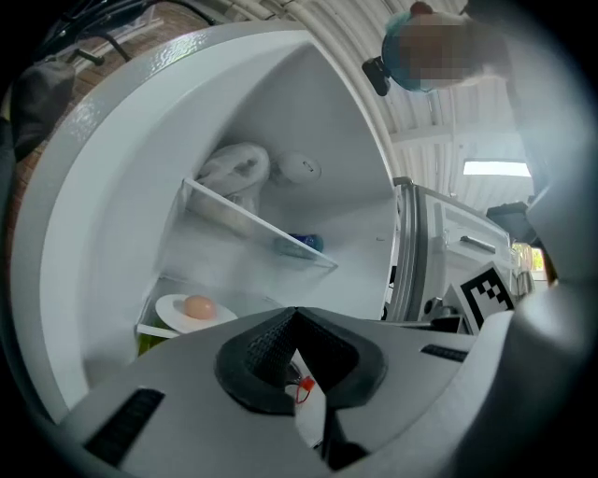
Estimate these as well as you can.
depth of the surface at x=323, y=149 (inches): 11.3
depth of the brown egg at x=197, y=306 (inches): 7.6
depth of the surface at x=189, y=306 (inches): 7.4
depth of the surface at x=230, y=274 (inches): 18.1
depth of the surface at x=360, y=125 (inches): 8.2
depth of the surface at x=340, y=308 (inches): 13.8
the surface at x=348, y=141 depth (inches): 9.8
